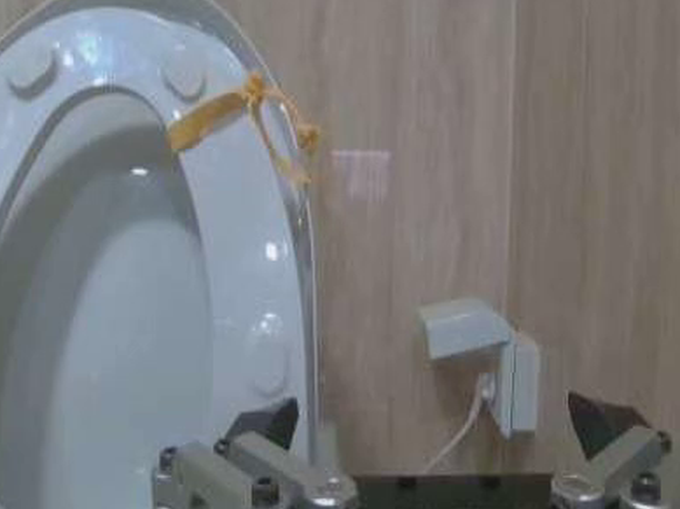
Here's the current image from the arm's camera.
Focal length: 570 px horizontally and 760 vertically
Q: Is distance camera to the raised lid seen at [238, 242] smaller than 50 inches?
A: Yes
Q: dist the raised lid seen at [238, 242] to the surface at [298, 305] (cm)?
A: Roughly 7.0 centimetres.
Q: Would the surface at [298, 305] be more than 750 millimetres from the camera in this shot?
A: No
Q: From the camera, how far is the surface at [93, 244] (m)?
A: It's roughly 0.604 metres from the lens.
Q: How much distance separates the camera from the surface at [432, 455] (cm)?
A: It's roughly 84.3 centimetres from the lens.
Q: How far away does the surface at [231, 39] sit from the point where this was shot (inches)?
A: Roughly 23.6 inches from the viewpoint.
